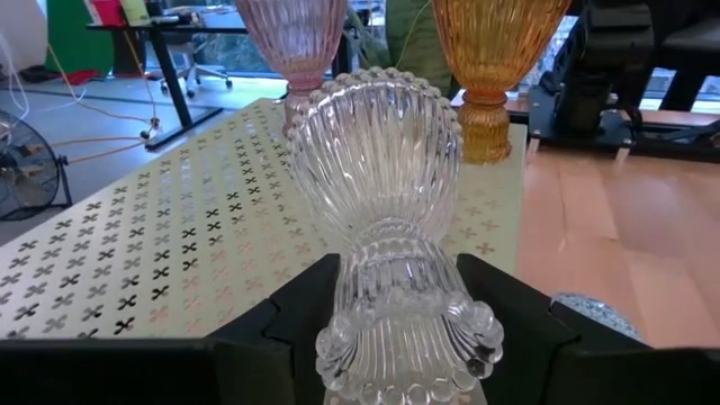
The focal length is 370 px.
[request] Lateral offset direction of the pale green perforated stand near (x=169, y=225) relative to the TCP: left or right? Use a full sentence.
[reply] Compared with the jaws, the pale green perforated stand near (x=169, y=225) is off to the left.
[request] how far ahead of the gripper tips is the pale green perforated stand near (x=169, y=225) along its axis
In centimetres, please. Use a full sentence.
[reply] Moving straight along its axis, the tool tip reaches the level of the pale green perforated stand near (x=169, y=225) after 6.2 centimetres.
